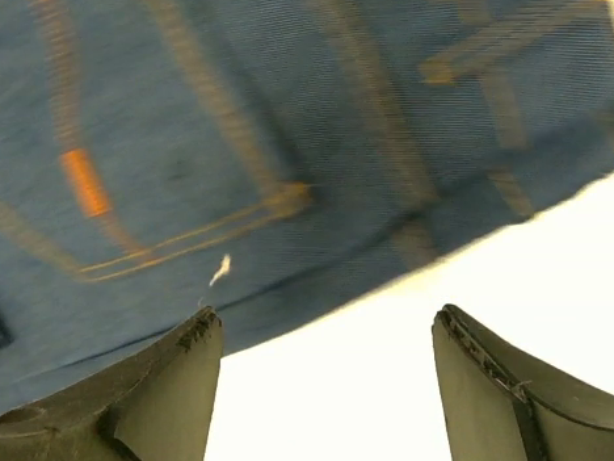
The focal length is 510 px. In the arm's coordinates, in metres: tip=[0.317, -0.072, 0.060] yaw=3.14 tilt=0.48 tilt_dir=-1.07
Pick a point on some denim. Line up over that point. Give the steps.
Denim: pixel (299, 113)
Going straight down, the gripper lands at: (366, 246)
Gap right in the image ≈ -0.025 m
Gap up in the image ≈ 0.052 m
Image right, in the arm's axes = (cos(yaw), sin(yaw)) = (cos(3.14), sin(3.14)) = (-1.000, 0.002)
Image up, in the arm's axes = (-sin(yaw), cos(yaw)) = (-0.002, -1.000)
Move = gap right × image right + gap up × image up = -0.025 × (-1.000, 0.002) + 0.052 × (-0.002, -1.000) = (0.025, -0.052) m
Target = tip + move = (0.317, -0.072) + (0.025, -0.052) = (0.342, -0.124) m
Length of the move = √(0.025² + (-0.052)²) = 0.058 m
Lined up already (within 0.02 m)? 0.058 ≥ 0.02, so no
